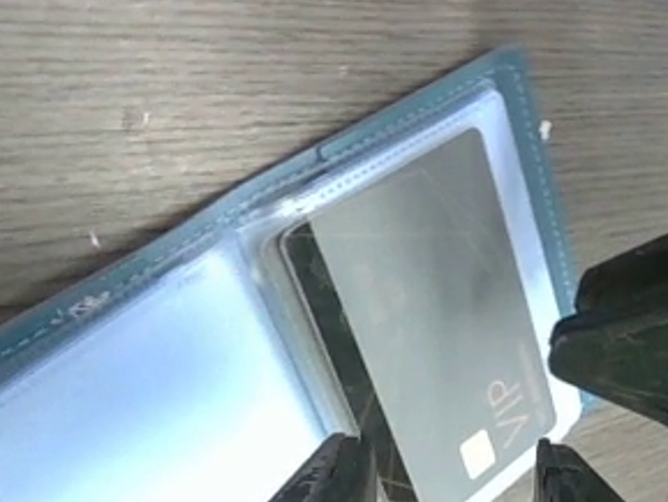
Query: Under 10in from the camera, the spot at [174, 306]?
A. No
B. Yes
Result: B
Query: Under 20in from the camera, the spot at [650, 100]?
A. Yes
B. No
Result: A
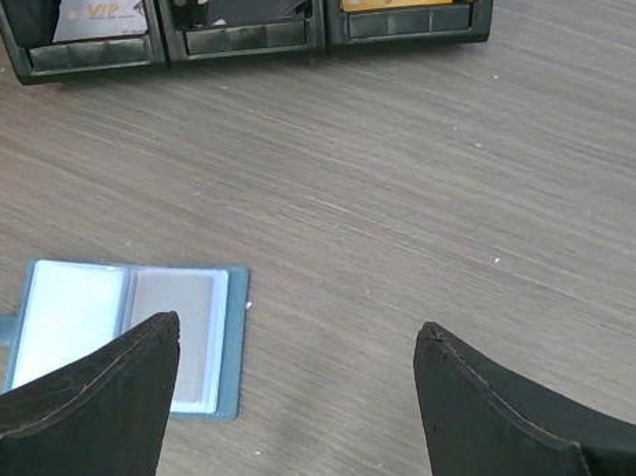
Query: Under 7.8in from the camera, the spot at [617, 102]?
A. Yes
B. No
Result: B
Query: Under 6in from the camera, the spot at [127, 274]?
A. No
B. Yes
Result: A
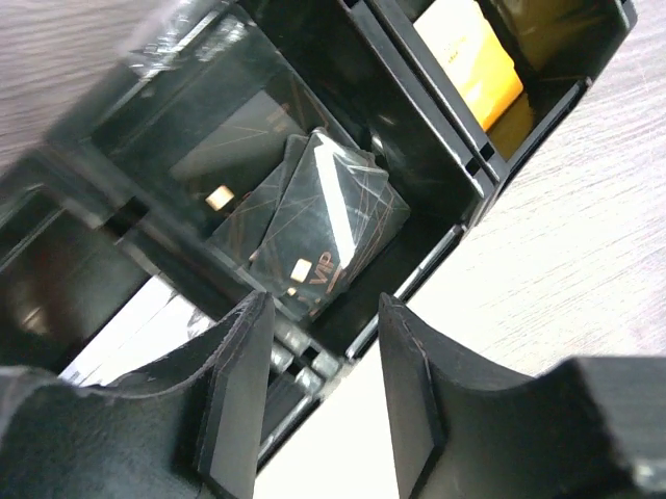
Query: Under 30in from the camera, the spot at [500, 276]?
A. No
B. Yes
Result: B
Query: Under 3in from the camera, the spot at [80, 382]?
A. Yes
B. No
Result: B
